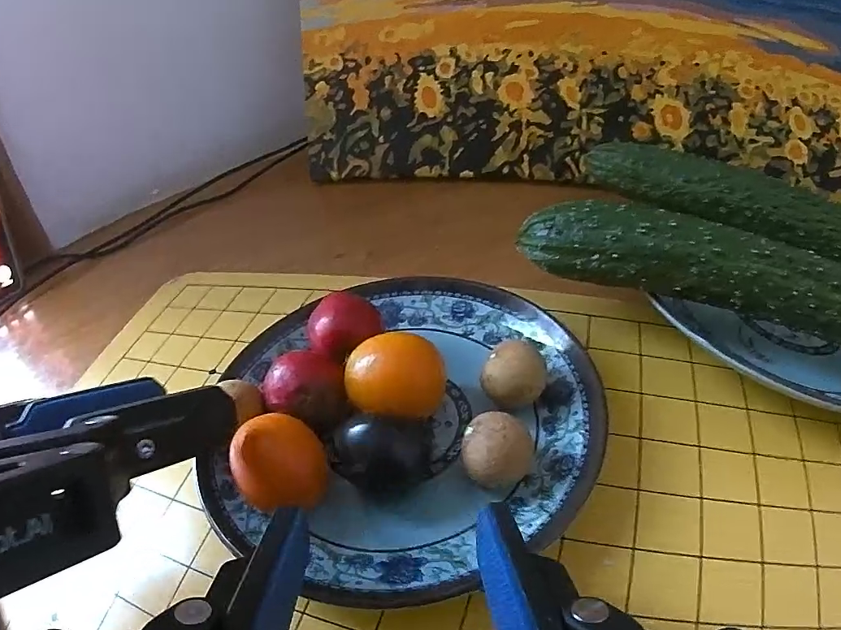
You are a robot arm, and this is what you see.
[INFO] the dark plum at (383, 452) width, estimated: 33 mm
[INFO] the sunflower painting at (598, 6)/the orange at (279, 460) closer to camera: the orange
[INFO] the dark plum at (383, 452) depth value: 150 mm
[INFO] the fruit plate at (549, 493) z distance from camera: 148 mm
